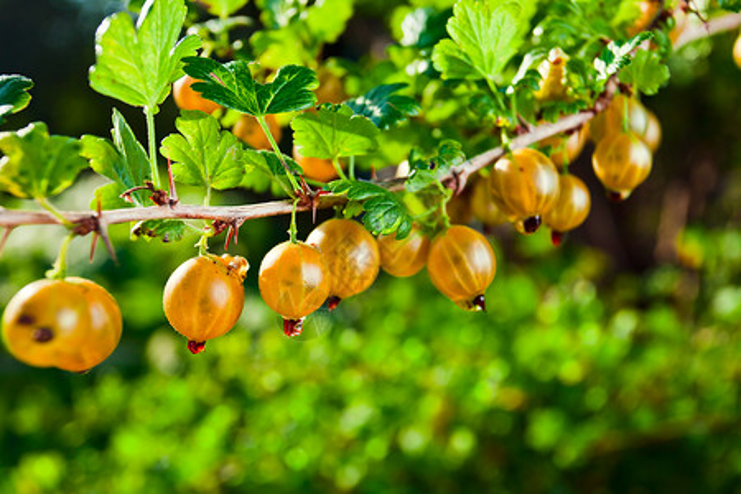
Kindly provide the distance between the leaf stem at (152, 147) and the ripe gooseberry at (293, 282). 0.042 m.
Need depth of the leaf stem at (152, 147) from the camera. 0.218 m.
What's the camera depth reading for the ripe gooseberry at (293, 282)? 0.220 m.
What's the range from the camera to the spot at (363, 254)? 0.235 m.
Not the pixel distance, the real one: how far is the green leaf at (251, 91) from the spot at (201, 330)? 0.054 m.
